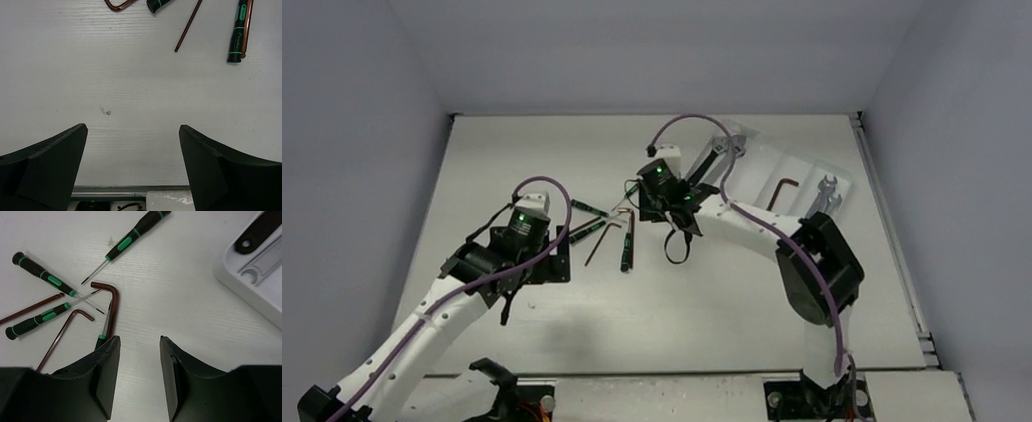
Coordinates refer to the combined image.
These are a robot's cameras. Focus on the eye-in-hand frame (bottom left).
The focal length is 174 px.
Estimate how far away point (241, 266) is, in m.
0.201
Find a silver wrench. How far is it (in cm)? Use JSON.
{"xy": [264, 259], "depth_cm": 19.4}
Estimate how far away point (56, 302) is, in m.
0.240
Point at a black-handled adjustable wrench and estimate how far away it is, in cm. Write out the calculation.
Position in the image: (253, 235)
Edge pixels: (251, 224), (266, 239)
Size in the image = √((266 - 251)² + (239 - 224)²) = 21 px
Physical size ≈ 2.4 cm
Depth = focal length · physical size / size in the image = 174 · 2.4 / 21 = 19.9 cm
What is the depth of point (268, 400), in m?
0.030
